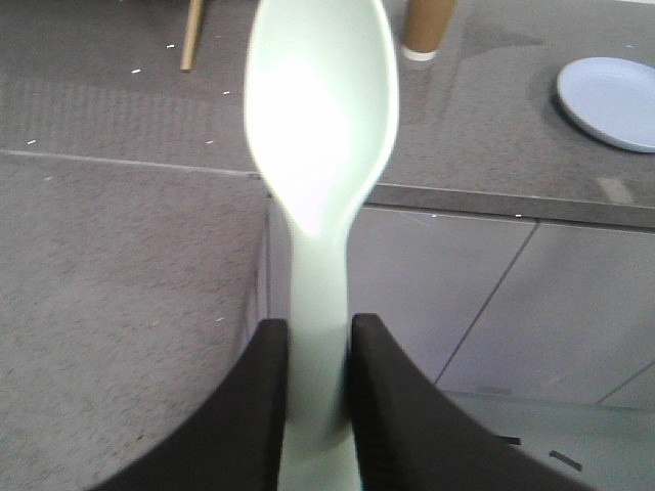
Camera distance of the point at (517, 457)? About 0.066 meters
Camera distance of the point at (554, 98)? About 0.824 meters
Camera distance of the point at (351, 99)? About 0.144 meters
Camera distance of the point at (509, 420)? About 1.343 meters
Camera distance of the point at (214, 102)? About 0.774 meters
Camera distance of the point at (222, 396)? About 0.083 meters
